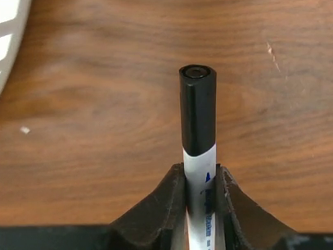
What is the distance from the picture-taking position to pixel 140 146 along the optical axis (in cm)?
21.4

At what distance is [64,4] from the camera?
0.604ft

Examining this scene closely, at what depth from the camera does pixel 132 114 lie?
0.206m

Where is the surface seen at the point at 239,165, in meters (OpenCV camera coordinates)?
(0.048, 0.027, 0.209)

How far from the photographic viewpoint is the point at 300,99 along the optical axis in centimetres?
18.4

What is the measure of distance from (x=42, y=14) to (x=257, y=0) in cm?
11.8

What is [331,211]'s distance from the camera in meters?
0.214

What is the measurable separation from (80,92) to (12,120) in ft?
0.175

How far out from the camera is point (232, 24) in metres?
0.174

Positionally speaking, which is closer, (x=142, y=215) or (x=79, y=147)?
(x=142, y=215)

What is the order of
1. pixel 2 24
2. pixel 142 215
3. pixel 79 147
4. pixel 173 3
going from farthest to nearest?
pixel 79 147 > pixel 173 3 > pixel 2 24 > pixel 142 215

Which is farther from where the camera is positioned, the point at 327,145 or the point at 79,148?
the point at 79,148

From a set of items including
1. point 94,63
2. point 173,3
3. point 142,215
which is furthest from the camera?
point 94,63

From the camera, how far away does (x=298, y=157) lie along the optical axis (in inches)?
7.87

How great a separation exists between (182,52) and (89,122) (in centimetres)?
7.6

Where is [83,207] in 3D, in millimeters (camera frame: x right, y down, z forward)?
(-60, 61, 244)

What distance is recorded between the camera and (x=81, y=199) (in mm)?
241

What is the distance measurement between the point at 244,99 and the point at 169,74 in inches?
1.85

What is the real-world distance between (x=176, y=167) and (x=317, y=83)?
0.326 ft

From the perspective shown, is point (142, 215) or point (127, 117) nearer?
point (142, 215)

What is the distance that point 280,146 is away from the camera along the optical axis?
19.9 centimetres

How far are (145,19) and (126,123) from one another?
0.065 metres

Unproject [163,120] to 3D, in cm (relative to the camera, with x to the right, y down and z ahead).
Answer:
(-0.2, -0.2, 20.4)
